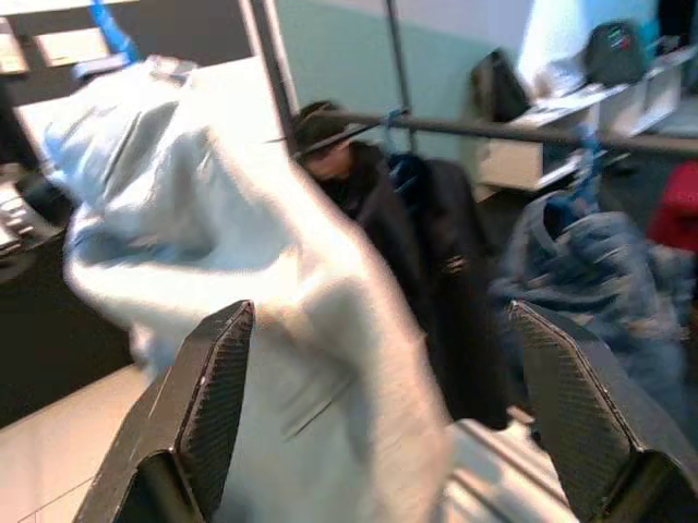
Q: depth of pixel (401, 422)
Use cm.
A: 11.0 cm.
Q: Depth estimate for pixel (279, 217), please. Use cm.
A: 12.6 cm.
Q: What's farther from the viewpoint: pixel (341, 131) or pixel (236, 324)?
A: Pixel (341, 131).
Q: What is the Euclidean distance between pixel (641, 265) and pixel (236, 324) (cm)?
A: 39.3 cm.
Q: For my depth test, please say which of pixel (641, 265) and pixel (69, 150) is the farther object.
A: Pixel (641, 265).
